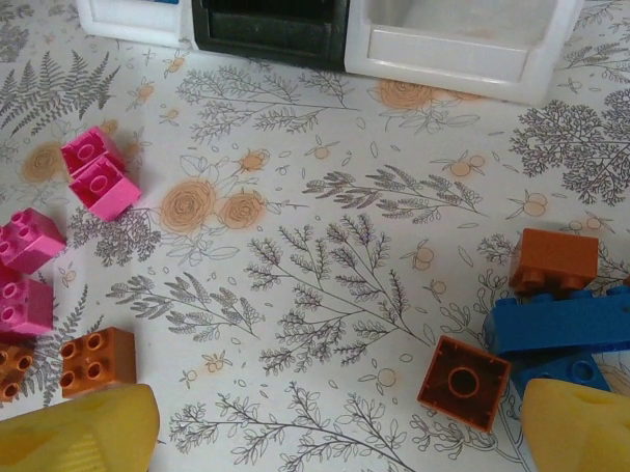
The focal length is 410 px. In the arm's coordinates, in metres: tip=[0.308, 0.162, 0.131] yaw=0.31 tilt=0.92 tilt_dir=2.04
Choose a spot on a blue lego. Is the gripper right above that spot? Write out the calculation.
Blue lego: at (619, 321)
Spot straight below the gripper: (388, 426)
Offset right in the image: about 0.100 m
Offset up in the image: about 0.035 m
Image right, in the arm's axes = (cos(yaw), sin(yaw)) = (cos(0.31), sin(0.31)) = (0.952, 0.305)
Image up, in the arm's axes = (-sin(yaw), cos(yaw)) = (-0.305, 0.952)
Move = offset right * image right + offset up * image up = 0.100 * (0.952, 0.305) + 0.035 * (-0.305, 0.952) = (0.085, 0.064) m
Goal = tip + move = (0.308, 0.162) + (0.085, 0.064) = (0.393, 0.226) m
Length of the move = sqrt(0.085^2 + 0.064^2) = 0.106 m
Lined up (within 0.02 m)? 0.106 >= 0.02, so no
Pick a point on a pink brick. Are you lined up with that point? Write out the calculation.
Pink brick: at (31, 239)
Spot straight below the gripper: (388, 426)
Offset right in the image: about -0.224 m
Offset up in the image: about 0.118 m
Image right, in the arm's axes = (cos(yaw), sin(yaw)) = (cos(0.31), sin(0.31)) = (0.952, 0.305)
Image up, in the arm's axes = (-sin(yaw), cos(yaw)) = (-0.305, 0.952)
Move = offset right * image right + offset up * image up = -0.224 * (0.952, 0.305) + 0.118 * (-0.305, 0.952) = (-0.249, 0.044) m
Goal = tip + move = (0.308, 0.162) + (-0.249, 0.044) = (0.059, 0.206) m
Length of the move = sqrt((-0.249)^2 + 0.044^2) = 0.253 m
Lined up (within 0.02 m)? 0.253 >= 0.02, so no
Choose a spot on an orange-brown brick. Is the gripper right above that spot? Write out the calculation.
Orange-brown brick: at (100, 358)
Spot straight below the gripper: (388, 426)
Offset right in the image: about -0.152 m
Offset up in the image: about 0.037 m
Image right, in the arm's axes = (cos(yaw), sin(yaw)) = (cos(0.31), sin(0.31)) = (0.952, 0.305)
Image up, in the arm's axes = (-sin(yaw), cos(yaw)) = (-0.305, 0.952)
Move = offset right * image right + offset up * image up = -0.152 * (0.952, 0.305) + 0.037 * (-0.305, 0.952) = (-0.156, -0.011) m
Goal = tip + move = (0.308, 0.162) + (-0.156, -0.011) = (0.152, 0.151) m
Length of the move = sqrt((-0.156)^2 + (-0.011)^2) = 0.156 m
Lined up (within 0.02 m)? 0.156 >= 0.02, so no
